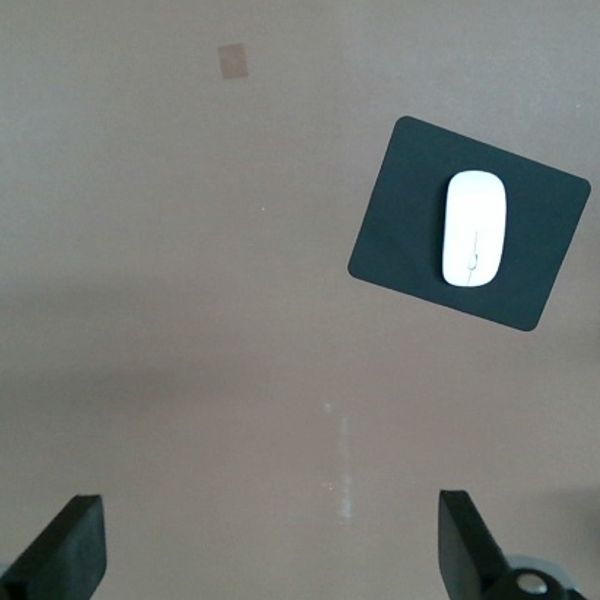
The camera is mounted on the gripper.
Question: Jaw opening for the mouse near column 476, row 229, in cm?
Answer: 6.1 cm.

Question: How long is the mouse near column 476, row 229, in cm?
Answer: 11.2 cm.

